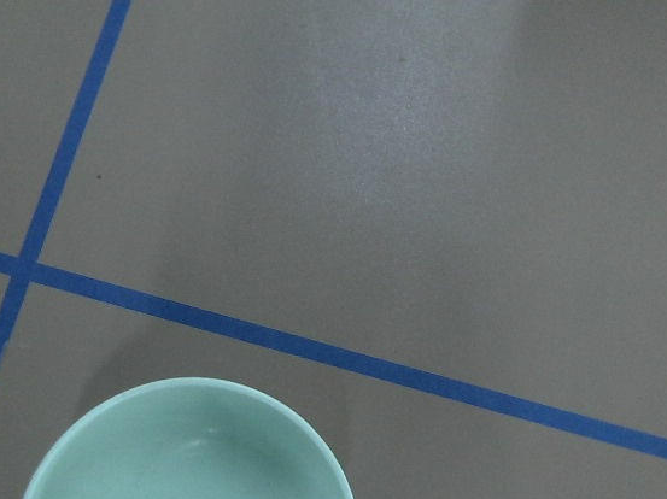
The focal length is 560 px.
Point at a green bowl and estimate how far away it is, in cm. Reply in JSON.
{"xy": [189, 476], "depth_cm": 26.4}
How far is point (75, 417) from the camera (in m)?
0.273
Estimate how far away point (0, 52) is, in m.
0.292
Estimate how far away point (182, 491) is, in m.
0.263
